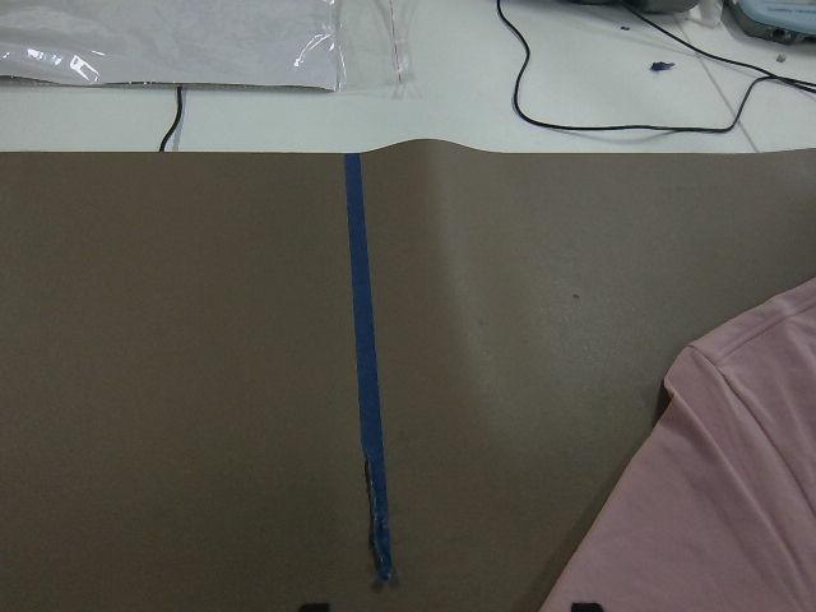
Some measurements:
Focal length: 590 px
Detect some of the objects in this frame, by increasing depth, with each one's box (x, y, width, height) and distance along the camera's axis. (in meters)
1. pink cloth: [542, 279, 274, 333]; 0.274 m
2. blue tape strip: [344, 154, 49, 429]; 0.287 m
3. clear plastic bag: [0, 0, 344, 89]; 0.570 m
4. clear plastic bag: [338, 0, 78, 91]; 0.629 m

